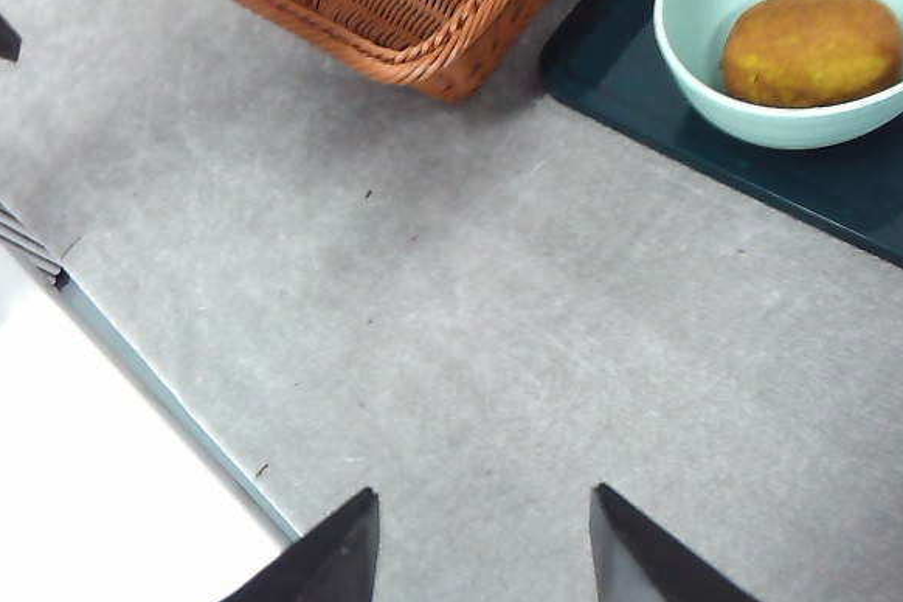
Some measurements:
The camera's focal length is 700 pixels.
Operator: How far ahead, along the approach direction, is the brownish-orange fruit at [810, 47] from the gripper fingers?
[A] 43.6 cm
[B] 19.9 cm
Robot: [B]
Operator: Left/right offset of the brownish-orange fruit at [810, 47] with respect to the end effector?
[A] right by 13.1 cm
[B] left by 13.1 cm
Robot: [A]
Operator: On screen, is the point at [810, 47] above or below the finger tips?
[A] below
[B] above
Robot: [B]
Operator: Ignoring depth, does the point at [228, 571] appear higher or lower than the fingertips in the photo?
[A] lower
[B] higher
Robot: [A]
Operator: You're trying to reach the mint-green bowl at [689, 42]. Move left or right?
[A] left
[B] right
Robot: [B]
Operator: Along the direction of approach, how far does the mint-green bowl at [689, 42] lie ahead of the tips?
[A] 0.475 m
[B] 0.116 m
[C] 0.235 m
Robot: [C]
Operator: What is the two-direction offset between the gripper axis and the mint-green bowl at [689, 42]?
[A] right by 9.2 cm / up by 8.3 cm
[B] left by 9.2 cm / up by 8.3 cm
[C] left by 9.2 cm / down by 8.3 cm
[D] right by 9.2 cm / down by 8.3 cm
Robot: [A]
